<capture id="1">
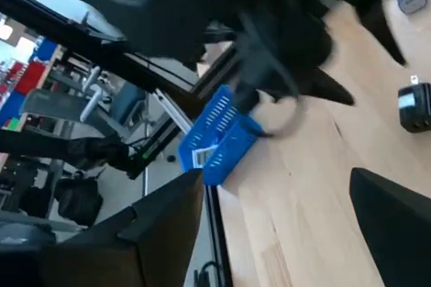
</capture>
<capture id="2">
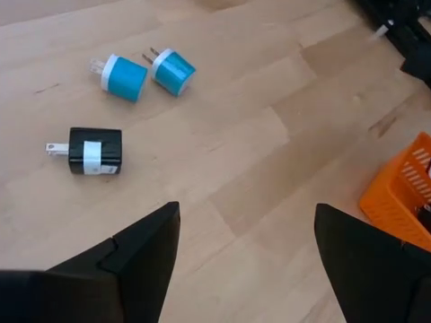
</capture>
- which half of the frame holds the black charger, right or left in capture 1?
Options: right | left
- right
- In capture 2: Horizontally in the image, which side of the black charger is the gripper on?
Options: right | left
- right
